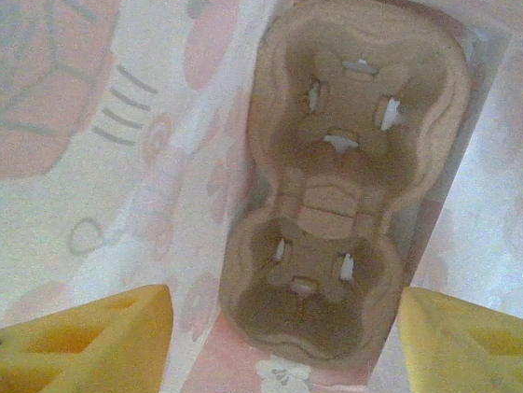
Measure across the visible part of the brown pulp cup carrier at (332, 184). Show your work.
Actual span ≈ 20.8 cm
Opposite edges: (285, 357), (382, 3)
Span in the image = √((382 − 285)² + (357 − 3)²) = 367 px
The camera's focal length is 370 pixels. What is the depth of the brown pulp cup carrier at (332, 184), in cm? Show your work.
Depth = focal length × actual span ÷ span in the image = 370 × 20.8 ÷ 367 = 21.0 cm
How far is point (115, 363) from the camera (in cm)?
6.5
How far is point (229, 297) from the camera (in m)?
0.228
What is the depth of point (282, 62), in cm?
18.1
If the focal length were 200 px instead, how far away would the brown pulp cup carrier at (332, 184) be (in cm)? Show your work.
Depth = focal length × actual span ÷ span in the image = 200 × 20.8 ÷ 367 = 11.3 cm
